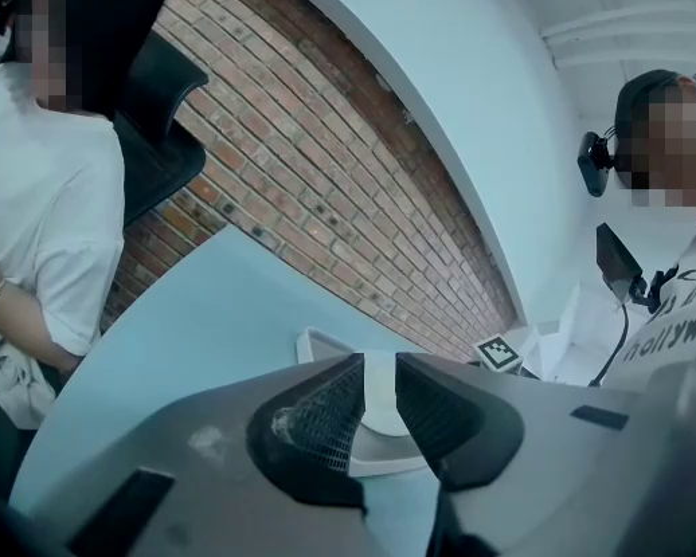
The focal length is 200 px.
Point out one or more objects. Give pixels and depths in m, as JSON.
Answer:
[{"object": "plate", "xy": [382, 393], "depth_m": 0.336}]

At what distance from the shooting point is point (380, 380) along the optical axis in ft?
1.250

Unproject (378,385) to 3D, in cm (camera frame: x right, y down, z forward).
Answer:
(5.2, 20.1, 35.6)

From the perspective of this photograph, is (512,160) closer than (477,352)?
No

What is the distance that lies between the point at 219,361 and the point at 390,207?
2.262 feet

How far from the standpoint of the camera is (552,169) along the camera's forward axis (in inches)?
31.48

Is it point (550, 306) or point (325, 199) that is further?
point (550, 306)

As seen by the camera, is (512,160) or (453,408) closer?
(453,408)

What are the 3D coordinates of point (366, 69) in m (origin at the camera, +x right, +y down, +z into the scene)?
(0.037, -0.695, 0.472)

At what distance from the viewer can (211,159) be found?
0.476 metres

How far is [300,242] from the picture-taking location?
65.9 cm

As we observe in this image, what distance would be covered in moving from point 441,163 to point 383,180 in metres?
0.289

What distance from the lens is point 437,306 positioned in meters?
1.023

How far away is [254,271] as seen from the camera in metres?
0.443

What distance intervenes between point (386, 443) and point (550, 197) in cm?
161.3

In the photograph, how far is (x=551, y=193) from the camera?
0.875 m

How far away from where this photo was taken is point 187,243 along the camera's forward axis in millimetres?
542

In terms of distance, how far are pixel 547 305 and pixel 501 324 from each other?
1.845 ft
